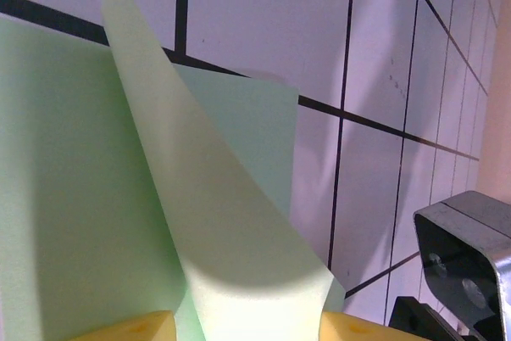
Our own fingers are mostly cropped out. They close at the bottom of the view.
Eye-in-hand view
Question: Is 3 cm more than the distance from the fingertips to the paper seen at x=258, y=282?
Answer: yep

